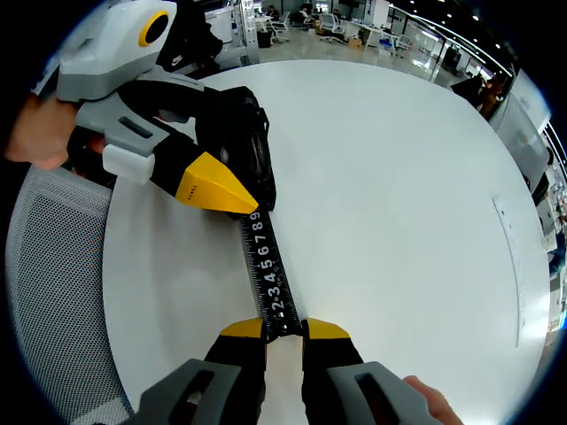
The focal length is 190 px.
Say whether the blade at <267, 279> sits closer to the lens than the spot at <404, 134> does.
yes
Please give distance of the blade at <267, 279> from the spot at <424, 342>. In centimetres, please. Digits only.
15.3
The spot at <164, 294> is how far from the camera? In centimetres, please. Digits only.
13.5
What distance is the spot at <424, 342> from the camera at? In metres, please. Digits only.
0.108
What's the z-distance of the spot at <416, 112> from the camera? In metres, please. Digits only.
0.219
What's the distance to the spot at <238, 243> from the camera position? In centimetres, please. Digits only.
14.9
